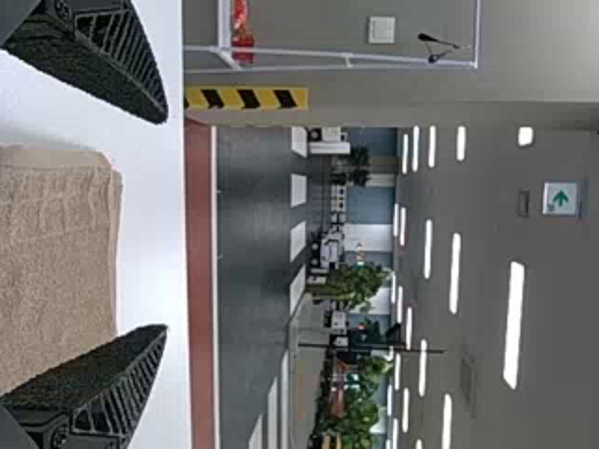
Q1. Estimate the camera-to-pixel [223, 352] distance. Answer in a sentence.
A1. The distance from the camera to pixel [223, 352] is 11.7 ft.

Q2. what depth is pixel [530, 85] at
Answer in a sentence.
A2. Relative to the camera, pixel [530, 85] sits at a depth of 6.1 ft.

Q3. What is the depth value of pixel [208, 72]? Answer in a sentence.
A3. Looking through the camera, pixel [208, 72] is about 6.7 ft away.

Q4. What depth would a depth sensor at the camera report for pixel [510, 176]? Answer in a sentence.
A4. Looking through the camera, pixel [510, 176] is about 13.6 ft away.

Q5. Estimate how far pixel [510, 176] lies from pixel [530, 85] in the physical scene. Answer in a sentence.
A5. Taking depth into account, pixel [530, 85] and pixel [510, 176] are 8.4 ft apart.

